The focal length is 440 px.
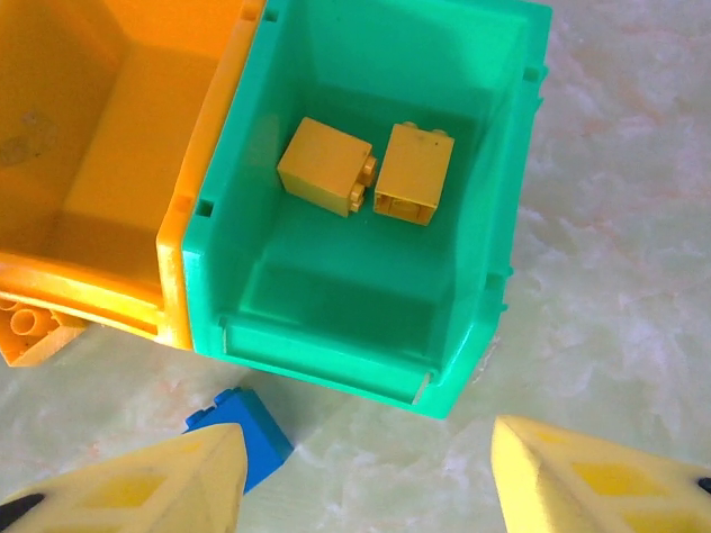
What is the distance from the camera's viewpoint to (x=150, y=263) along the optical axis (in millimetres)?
242

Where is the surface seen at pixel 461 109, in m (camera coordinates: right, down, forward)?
(0.062, -0.091, 0.254)

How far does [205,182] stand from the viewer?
17.0 centimetres

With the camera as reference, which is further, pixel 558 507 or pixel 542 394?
pixel 542 394

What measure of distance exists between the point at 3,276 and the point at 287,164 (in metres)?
0.142

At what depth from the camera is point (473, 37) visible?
0.200 m

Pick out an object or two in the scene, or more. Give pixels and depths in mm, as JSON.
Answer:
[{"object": "green bin", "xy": [335, 370], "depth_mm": 195}]

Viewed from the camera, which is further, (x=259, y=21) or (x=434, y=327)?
(x=434, y=327)

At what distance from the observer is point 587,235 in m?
0.244

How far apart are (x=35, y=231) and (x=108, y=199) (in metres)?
0.039

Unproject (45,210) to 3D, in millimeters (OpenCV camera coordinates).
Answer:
(-169, -30, 238)

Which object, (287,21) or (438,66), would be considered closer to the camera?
(287,21)

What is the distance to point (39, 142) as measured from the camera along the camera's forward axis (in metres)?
0.224

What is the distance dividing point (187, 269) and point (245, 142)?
2.18 inches

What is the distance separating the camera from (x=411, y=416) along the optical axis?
22.6cm

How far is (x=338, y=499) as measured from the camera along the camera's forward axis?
219 mm

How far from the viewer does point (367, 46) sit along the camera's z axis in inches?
8.78

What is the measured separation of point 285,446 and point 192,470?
153mm
